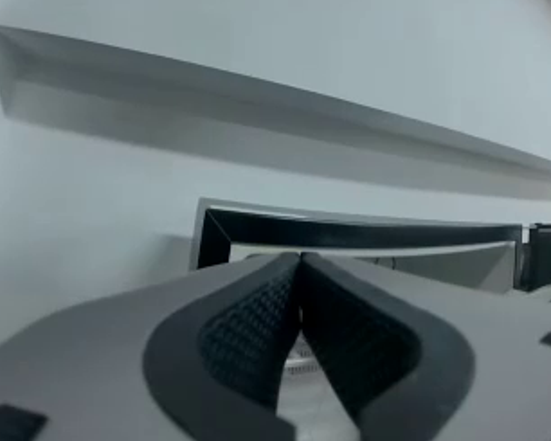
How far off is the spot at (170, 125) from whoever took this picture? roughly 57.5 centimetres
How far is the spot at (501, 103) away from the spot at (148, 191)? roughly 112.9 centimetres
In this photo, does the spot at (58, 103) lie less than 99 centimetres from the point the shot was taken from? yes
